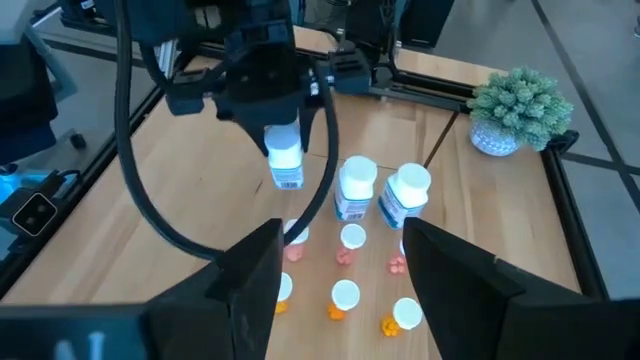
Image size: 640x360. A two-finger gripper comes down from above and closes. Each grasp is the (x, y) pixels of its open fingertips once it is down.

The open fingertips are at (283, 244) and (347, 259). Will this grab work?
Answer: No

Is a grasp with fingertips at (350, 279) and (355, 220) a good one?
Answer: Yes

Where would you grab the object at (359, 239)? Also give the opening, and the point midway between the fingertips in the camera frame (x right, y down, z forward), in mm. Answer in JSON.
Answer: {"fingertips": [[329, 239], [368, 255]], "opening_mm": 48, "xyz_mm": [33, 79, 366]}

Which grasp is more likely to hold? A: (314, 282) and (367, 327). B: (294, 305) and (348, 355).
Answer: A

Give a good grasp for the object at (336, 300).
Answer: [[321, 291], [361, 315]]

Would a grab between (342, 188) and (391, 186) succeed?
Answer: No

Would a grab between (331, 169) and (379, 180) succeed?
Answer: Yes

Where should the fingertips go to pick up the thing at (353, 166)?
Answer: [[329, 185], [380, 186]]

